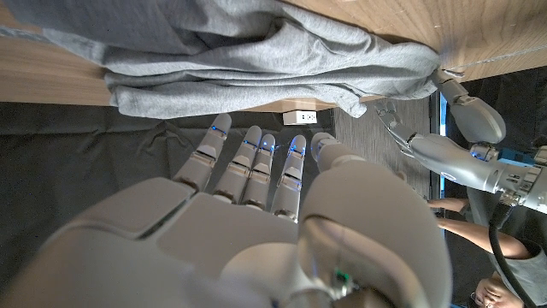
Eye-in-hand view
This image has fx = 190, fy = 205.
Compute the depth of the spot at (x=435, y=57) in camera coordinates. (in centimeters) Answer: Roughly 26.4 cm.
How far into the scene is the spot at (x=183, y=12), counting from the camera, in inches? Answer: Roughly 5.5 in.
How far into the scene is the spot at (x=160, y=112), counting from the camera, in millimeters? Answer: Roughly 250 mm.
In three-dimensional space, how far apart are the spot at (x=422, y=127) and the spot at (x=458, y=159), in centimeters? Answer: Roughly 160.4 cm.
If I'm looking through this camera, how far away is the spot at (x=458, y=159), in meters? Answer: Roughly 0.267 m.
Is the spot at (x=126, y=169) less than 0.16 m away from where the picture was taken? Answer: No.
